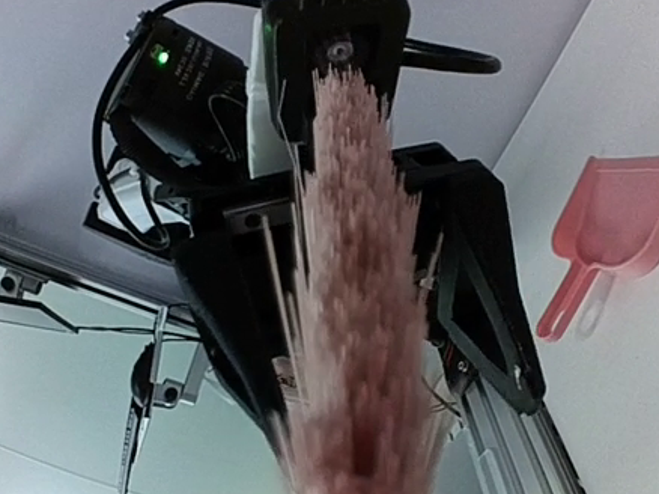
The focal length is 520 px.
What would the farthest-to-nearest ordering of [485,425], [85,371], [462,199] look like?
[85,371]
[485,425]
[462,199]

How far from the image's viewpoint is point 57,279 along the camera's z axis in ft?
2.489

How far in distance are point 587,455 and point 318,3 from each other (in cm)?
40.9

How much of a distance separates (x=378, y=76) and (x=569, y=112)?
54.2cm

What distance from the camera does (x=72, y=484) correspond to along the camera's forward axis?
1.429 m

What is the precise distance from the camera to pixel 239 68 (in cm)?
22.8

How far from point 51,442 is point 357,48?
1603mm

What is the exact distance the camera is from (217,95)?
0.219 metres

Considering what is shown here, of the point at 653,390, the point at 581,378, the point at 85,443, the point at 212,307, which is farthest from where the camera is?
the point at 85,443

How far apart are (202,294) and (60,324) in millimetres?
737

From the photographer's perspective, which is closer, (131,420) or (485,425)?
(485,425)

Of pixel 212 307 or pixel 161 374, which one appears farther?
pixel 161 374

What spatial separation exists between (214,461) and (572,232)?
123.7 cm

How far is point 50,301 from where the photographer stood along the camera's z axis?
33.13 inches

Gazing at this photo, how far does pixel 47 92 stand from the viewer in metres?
0.651

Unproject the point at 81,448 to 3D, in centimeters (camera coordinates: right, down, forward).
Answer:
(-74.4, 58.5, 134.1)

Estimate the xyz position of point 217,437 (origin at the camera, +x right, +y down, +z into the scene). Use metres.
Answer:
(-0.310, 0.516, 1.326)

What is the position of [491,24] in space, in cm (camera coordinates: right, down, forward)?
(21.8, -30.7, 64.4)

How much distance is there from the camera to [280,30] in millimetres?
118

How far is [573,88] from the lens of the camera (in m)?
0.586

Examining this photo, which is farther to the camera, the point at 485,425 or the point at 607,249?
the point at 485,425

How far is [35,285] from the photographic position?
0.764 meters

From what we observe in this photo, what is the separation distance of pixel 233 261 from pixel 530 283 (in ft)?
1.534
